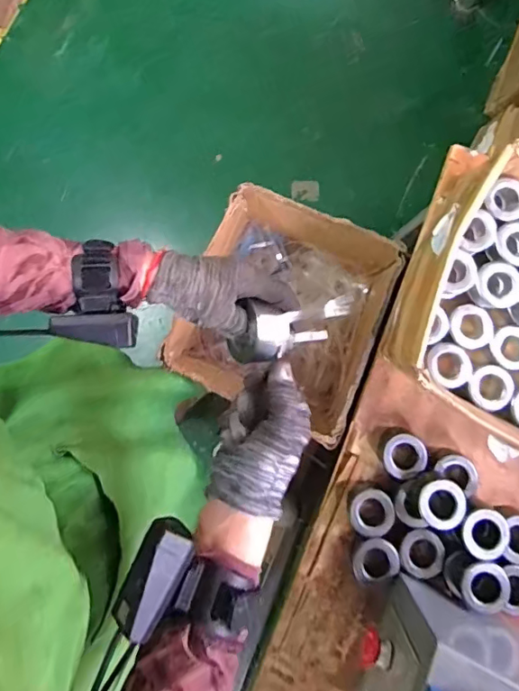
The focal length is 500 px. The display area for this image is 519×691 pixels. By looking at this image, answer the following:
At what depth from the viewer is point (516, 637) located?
755 mm

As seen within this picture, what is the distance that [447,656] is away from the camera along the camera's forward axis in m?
0.609

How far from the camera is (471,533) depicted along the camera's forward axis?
70.9 centimetres

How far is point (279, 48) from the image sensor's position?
1.335m

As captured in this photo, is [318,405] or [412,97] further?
[412,97]

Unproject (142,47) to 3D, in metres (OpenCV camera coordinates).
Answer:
(-0.362, -0.933, 1.376)

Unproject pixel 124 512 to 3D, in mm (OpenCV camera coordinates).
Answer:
(-125, 142, 528)

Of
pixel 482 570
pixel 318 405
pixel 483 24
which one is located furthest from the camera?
pixel 483 24

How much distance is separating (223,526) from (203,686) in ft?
0.299

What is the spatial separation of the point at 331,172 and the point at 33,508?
1.288m

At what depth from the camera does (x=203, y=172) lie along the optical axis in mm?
1495

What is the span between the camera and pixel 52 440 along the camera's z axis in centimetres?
49.5

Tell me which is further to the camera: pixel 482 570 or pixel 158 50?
pixel 158 50

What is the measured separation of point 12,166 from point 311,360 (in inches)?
42.00

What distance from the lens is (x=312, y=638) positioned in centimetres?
78.8

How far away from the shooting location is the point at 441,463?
73.3 cm

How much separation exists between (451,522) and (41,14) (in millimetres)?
1702

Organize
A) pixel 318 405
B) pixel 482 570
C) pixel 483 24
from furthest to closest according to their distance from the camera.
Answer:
pixel 483 24 > pixel 318 405 > pixel 482 570

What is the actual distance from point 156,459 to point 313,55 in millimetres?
1251

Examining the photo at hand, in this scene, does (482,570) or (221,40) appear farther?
(221,40)

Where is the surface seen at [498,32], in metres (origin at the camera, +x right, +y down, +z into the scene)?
(0.694, -0.909, 1.243)

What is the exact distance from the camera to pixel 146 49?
1.375 meters

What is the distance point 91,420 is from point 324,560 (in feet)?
1.343
